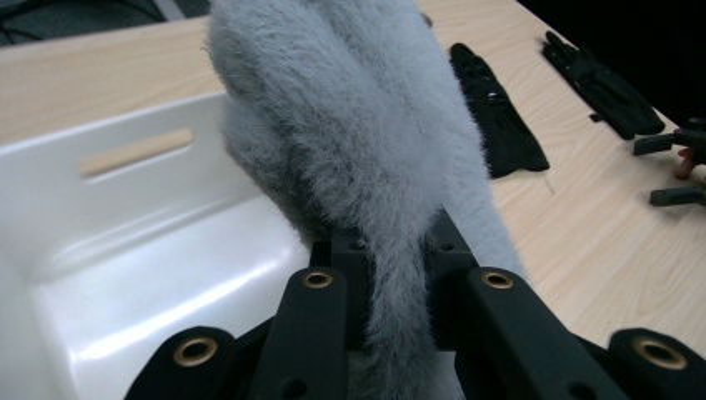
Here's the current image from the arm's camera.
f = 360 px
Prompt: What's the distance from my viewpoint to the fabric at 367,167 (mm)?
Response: ~88 millimeters

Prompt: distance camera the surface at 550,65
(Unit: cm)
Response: ~55.3 centimeters

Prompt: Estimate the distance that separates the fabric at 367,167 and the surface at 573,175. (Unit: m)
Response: ~0.430 meters

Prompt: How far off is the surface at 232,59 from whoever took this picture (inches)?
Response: ~3.6 inches

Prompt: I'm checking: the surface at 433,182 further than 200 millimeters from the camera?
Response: no

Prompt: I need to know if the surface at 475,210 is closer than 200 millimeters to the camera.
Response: yes

